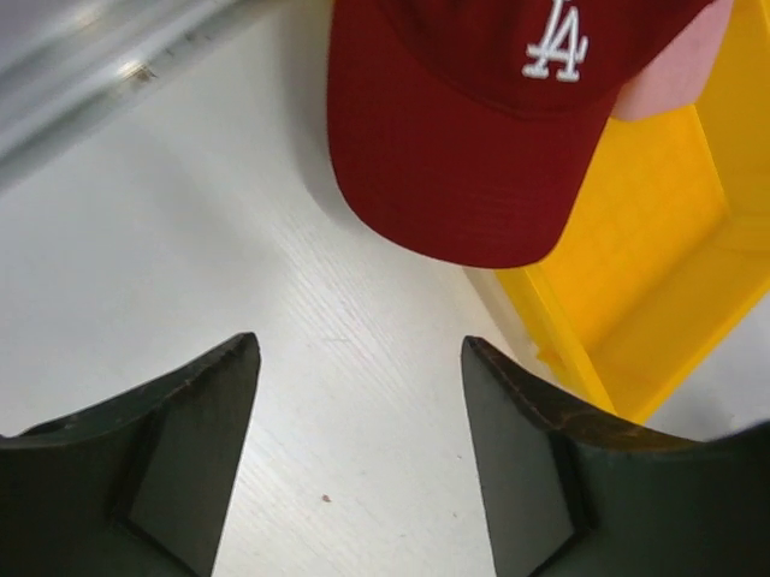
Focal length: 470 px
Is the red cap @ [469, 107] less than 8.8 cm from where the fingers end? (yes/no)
no
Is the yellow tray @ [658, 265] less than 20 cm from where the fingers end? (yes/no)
no
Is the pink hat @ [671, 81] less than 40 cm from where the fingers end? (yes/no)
yes
